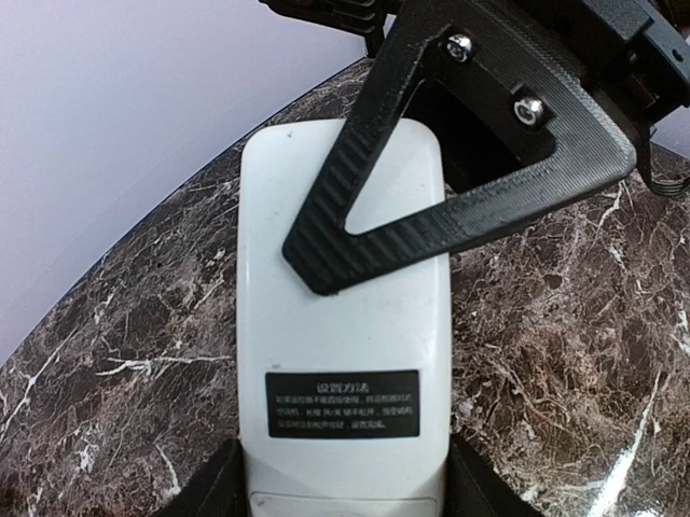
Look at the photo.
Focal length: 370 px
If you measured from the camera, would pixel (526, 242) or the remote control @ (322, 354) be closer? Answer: The remote control @ (322, 354)
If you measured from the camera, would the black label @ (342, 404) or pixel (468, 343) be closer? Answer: The black label @ (342, 404)
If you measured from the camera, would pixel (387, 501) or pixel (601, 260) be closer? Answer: Pixel (387, 501)
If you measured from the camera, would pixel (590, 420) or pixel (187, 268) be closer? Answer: Pixel (590, 420)
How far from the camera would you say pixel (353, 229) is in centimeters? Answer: Approximately 8.6 cm
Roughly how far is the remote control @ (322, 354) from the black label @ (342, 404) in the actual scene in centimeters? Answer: Approximately 1.3 cm
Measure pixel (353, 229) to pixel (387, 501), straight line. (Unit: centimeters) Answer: Approximately 6.8 cm
